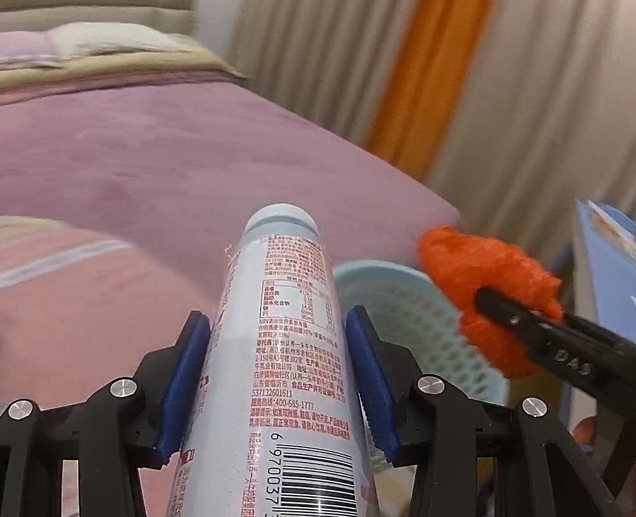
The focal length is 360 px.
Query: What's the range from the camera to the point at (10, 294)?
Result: approximately 22.0 centimeters
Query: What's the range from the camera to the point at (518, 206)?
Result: approximately 149.4 centimeters
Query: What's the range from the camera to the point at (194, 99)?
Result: approximately 131.2 centimeters
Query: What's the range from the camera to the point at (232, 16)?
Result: approximately 210.8 centimeters
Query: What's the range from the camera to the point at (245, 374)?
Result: approximately 8.5 centimeters
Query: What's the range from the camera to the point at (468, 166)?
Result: approximately 159.4 centimeters
